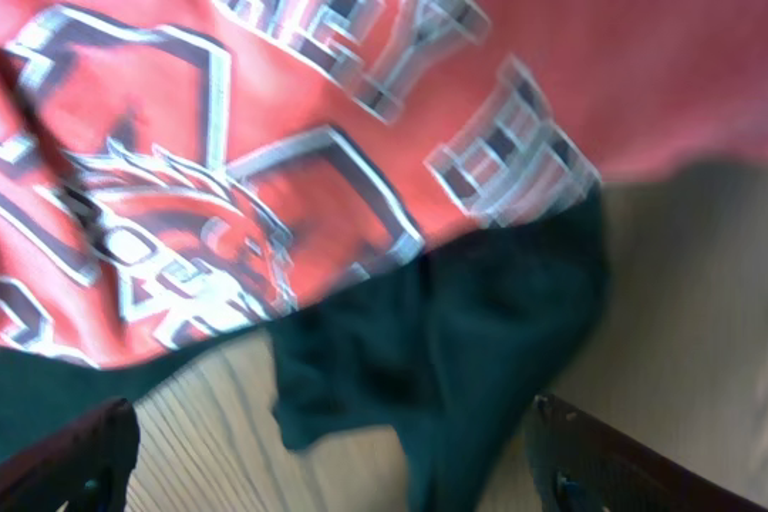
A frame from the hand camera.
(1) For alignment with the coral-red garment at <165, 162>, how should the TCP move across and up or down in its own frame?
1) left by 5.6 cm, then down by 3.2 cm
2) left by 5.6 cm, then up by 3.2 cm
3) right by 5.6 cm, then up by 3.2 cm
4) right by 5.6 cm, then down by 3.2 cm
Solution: 2)
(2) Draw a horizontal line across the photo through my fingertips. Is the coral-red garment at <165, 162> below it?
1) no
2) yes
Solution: 1)
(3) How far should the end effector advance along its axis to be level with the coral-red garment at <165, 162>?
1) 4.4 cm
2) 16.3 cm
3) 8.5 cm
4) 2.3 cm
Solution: 3)
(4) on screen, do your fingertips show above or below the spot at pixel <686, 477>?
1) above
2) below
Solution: 1)
